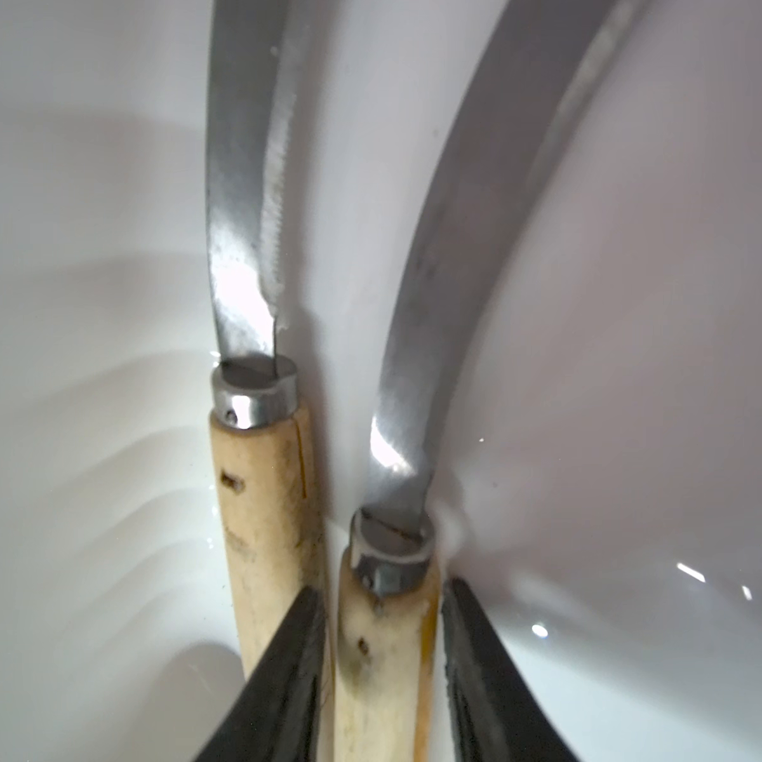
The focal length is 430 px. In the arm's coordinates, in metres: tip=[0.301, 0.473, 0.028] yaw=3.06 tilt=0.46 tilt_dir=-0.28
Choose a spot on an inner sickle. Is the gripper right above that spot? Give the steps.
Inner sickle: at (383, 660)
Spot straight below the gripper: (387, 612)
Offset right in the picture ≈ 0.005 m
Offset up in the picture ≈ 0.002 m
Picture right, in the arm's axes = (cos(yaw), sin(yaw)) = (cos(3.06), sin(3.06)) = (-0.997, 0.082)
Picture up, in the arm's axes = (-sin(yaw), cos(yaw)) = (-0.082, -0.997)
Move = offset right × picture right + offset up × picture up = 0.005 × (-0.997, 0.082) + 0.002 × (-0.082, -0.997) = (-0.005, -0.002) m
New position = tip + move = (0.301, 0.473) + (-0.005, -0.002) = (0.296, 0.471) m
Length of the move = √((-0.005)² + (-0.002)²) = 0.005 m
Lined up (within 0.02 m)? 0.005 < 0.02, so yes
